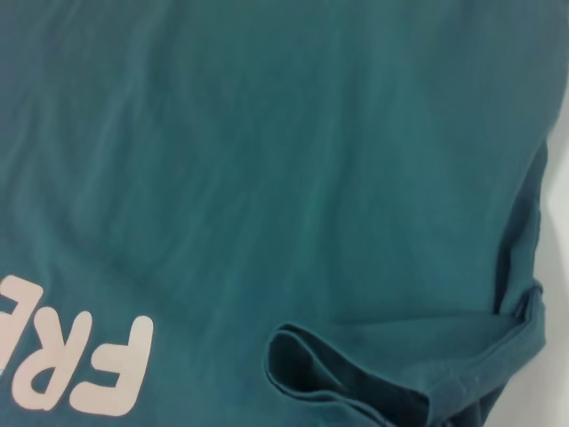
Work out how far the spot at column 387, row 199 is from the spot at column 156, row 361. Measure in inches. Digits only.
5.3

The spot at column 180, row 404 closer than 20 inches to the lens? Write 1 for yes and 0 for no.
1

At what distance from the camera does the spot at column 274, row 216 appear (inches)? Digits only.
10.9

